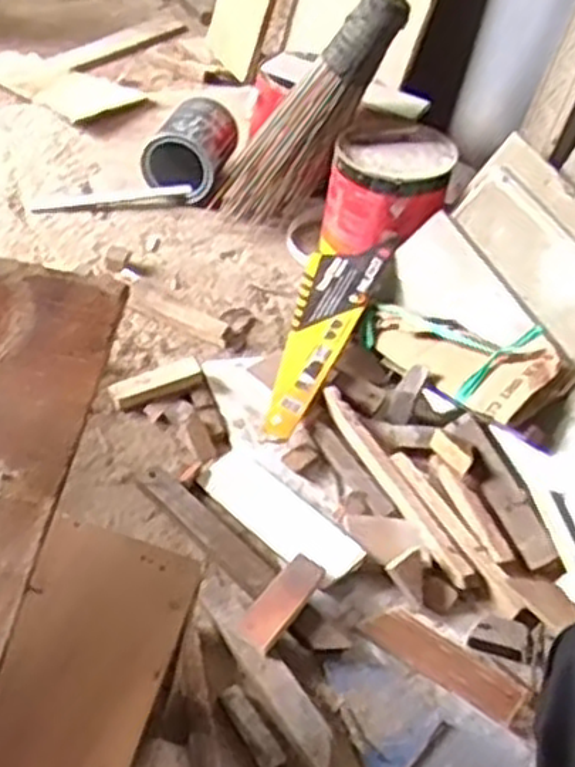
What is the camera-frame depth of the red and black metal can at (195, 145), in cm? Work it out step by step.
Edge pixels: (208, 97), (166, 187)
True size across the line of sight ≈ 14.7 cm
Size in pixels = √((208 - 166)² + (187 - 97)²) = 99 px
Focal length ≈ 910 px
Distance from the camera = focal length · true size / size in pixels = 910 · 14.7 / 99 = 135.1 cm
